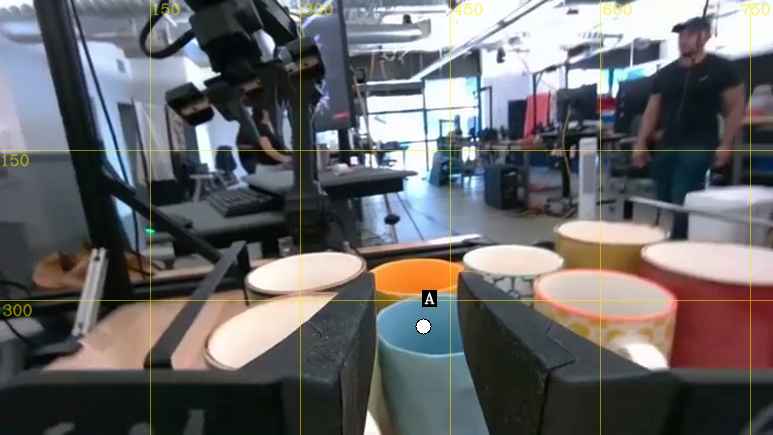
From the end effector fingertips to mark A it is 20.5 centimeters.
